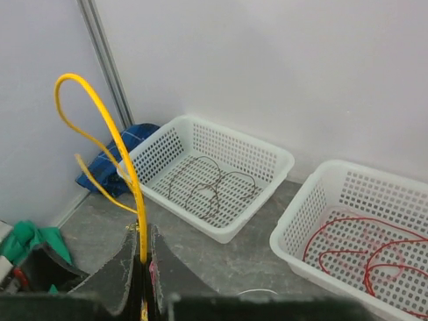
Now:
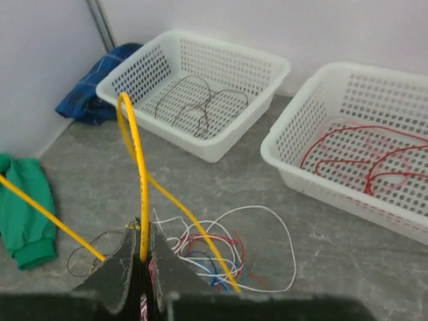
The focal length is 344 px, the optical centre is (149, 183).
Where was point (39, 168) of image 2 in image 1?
[59, 238]
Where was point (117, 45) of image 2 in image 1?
[134, 123]
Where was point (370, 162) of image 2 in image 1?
[368, 253]
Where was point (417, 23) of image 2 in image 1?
[402, 136]
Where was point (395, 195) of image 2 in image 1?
[391, 286]
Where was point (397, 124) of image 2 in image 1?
[390, 218]
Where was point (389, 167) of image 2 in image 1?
[385, 259]
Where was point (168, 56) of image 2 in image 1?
[182, 136]
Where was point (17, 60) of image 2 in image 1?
[45, 138]
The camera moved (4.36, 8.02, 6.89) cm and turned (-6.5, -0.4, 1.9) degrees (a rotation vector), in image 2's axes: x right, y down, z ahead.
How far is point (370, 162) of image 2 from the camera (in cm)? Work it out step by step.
Same point in image 1: (368, 253)
Lens distortion: small
Without the rotation = (368, 253) rotated by (6.5, 0.4, -1.9) degrees = (370, 206)
Parallax in y = 206 - 162 = 44 px
Pixels from centre = 206 - 183 = 23 px
Depth = (focal length * move down - pixels from centre * move ahead) / parallax = (344 * 8.02 - 23 * 6.89) / 44 = (2758.88 - 158.47) / 44 = 2600.41 / 44 = 59.1 cm
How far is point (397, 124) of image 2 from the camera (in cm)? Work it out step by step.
Same point in image 1: (390, 218)
Lens distortion: small
Without the rotation = (390, 218) rotated by (6.5, 0.4, -1.9) degrees = (393, 171)
Parallax in y = 171 - 124 = 47 px
Pixels from centre = 171 - 183 = -12 px
Depth = (focal length * move down - pixels from centre * move ahead) / parallax = (344 * 8.02 - (-12) * 6.89) / 47 = (2758.88 - (-82.68)) / 47 = 2841.56 / 47 = 60.5 cm
